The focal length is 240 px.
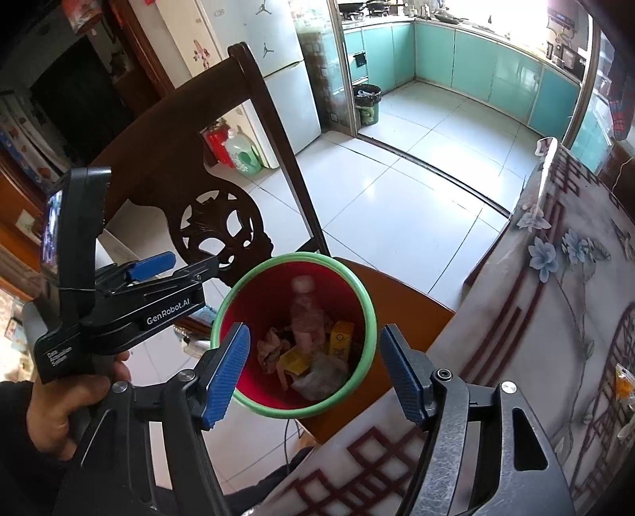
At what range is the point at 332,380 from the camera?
1.290ft

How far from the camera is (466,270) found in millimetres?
943

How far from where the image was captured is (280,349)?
1.456ft

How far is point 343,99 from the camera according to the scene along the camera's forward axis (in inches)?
52.29

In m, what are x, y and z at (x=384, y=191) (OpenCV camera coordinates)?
(0.386, -0.376, 1.246)

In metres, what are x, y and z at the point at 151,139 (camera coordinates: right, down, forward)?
(-0.219, -0.165, 0.247)

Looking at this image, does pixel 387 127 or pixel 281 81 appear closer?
pixel 281 81

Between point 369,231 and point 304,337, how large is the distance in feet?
2.741

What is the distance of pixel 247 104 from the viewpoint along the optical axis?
1074 mm

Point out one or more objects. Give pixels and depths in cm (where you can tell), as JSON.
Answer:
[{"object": "wooden chair seat", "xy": [401, 302], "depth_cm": 54.6}, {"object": "red bin", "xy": [234, 318]}, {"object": "pale plastic bottle", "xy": [306, 314], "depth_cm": 40.9}, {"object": "table", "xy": [516, 318], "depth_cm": 18.9}, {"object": "crumpled brownish paper", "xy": [272, 345], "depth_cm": 43.7}]

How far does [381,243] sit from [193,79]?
100.1cm

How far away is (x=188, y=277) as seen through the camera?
15.6cm

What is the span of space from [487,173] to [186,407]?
168.8 centimetres

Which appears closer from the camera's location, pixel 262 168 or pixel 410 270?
pixel 410 270

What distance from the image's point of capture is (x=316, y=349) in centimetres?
42.3

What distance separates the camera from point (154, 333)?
0.113m

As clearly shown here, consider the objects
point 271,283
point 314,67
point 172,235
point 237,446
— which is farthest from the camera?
point 314,67

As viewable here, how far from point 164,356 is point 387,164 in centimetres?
166.8
